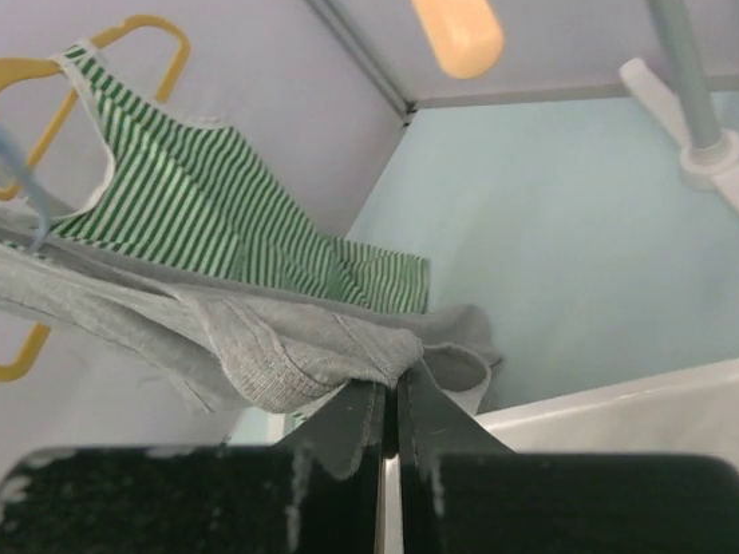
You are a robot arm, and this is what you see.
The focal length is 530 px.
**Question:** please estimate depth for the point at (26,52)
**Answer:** 60.7 cm.

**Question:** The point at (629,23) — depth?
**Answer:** 57.9 cm.

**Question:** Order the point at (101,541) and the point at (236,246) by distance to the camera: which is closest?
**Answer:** The point at (101,541).

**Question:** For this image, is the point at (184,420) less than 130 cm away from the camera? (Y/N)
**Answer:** Y.

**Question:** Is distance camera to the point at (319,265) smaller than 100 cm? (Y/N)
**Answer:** Y.

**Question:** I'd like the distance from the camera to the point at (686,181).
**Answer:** 51.8 cm.

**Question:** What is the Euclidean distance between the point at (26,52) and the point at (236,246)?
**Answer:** 33.0 cm.

